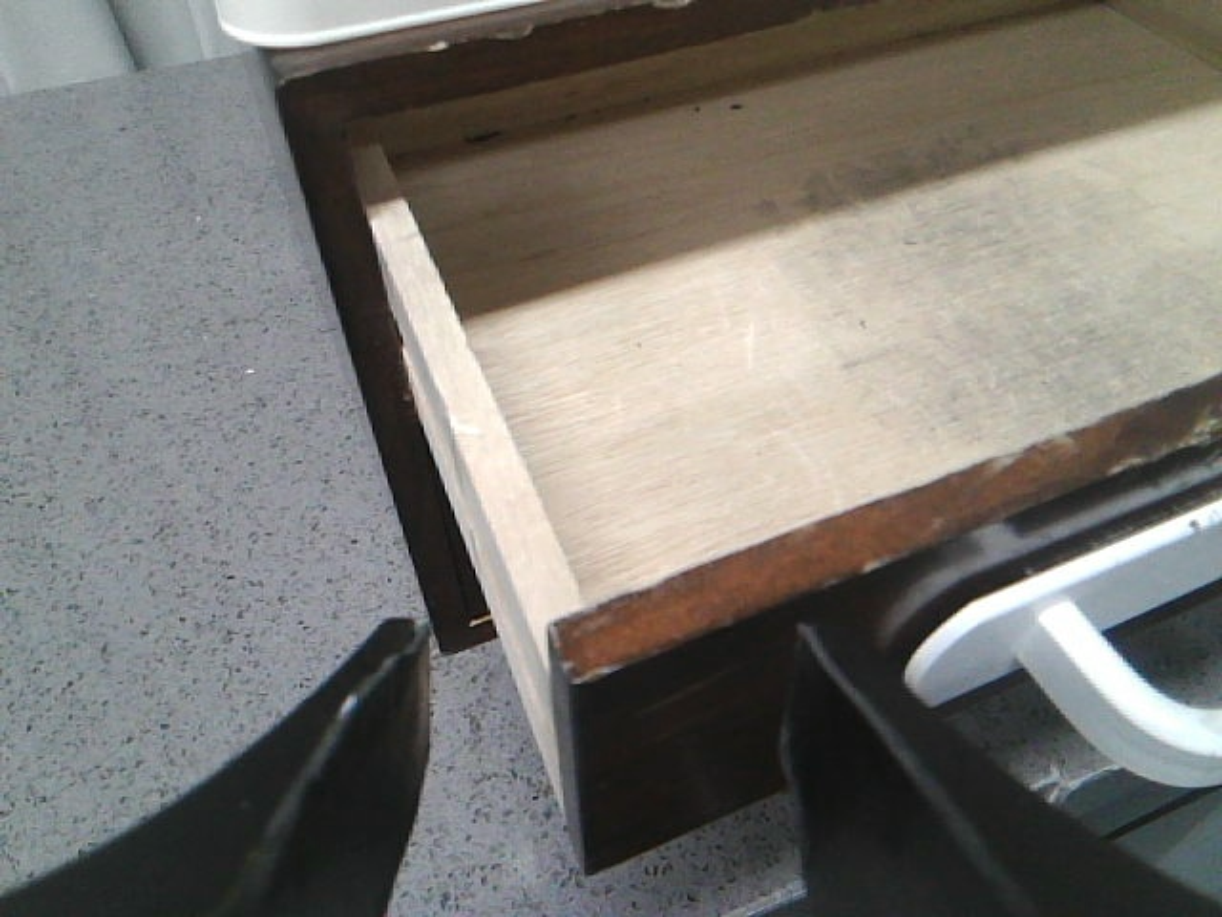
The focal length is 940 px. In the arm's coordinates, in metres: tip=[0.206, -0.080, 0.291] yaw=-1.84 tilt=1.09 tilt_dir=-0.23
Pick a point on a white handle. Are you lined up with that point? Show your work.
White handle: pixel (1159, 736)
Spot straight below the gripper: (608, 687)
Offset right in the picture ≈ 0.072 m
Offset up in the picture ≈ 0.000 m
Picture right, in the arm's axes = (cos(yaw), sin(yaw)) = (cos(-1.84), sin(-1.84)) = (-0.266, -0.964)
Picture up, in the arm's axes = (-sin(yaw), cos(yaw)) = (0.964, -0.266)
Move = offset right × picture right + offset up × picture up = 0.072 × (-0.266, -0.964) + 0.000 × (0.964, -0.266) = (-0.019, -0.069) m
Goal = tip + move = (0.206, -0.080) + (-0.019, -0.069) = (0.187, -0.149) m
Distance to move = √((-0.019)² + (-0.069)²) = 0.072 m
Lined up (within 0.02 m)? 0.072 ≥ 0.02, so no
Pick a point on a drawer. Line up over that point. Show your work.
Drawer: pixel (770, 310)
Spot straight below the gripper: (608, 687)
Offset right in the picture ≈ 0.041 m
Offset up in the picture ≈ 0.144 m
Picture right, in the arm's axes = (cos(yaw), sin(yaw)) = (cos(-1.84), sin(-1.84)) = (-0.266, -0.964)
Picture up, in the arm's axes = (-sin(yaw), cos(yaw)) = (0.964, -0.266)
Move = offset right × picture right + offset up × picture up = 0.041 × (-0.266, -0.964) + 0.144 × (0.964, -0.266) = (0.128, -0.078) m
Goal = tip + move = (0.206, -0.080) + (0.128, -0.078) = (0.334, -0.158) m
Distance to move = √(0.128² + (-0.078)²) = 0.150 m
Lined up to begin with (within 0.02 m)? 0.150 ≥ 0.02, so no
